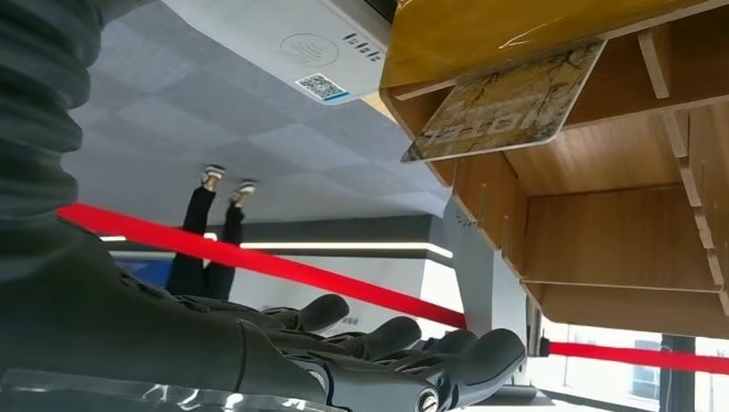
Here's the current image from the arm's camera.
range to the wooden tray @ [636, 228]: 230mm
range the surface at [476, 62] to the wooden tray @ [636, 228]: 131mm
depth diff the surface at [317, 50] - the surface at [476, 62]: 82mm
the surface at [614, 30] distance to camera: 133mm
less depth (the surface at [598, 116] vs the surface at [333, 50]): the surface at [598, 116]
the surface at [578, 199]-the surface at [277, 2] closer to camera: the surface at [277, 2]
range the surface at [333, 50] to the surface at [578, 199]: 156mm
